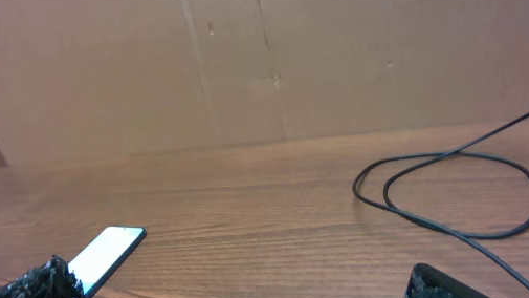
Query: Sweeping sideways from the photo's centre, which direction gets you to the phone at (x=108, y=250) before you hit the edge, right or left?
(1) right (2) left
Result: (2)
Query: If you stood where the camera is, facing the same way, which way, left or right, would you turn your head to look straight at the phone at (x=108, y=250)?
(1) left (2) right
Result: (1)
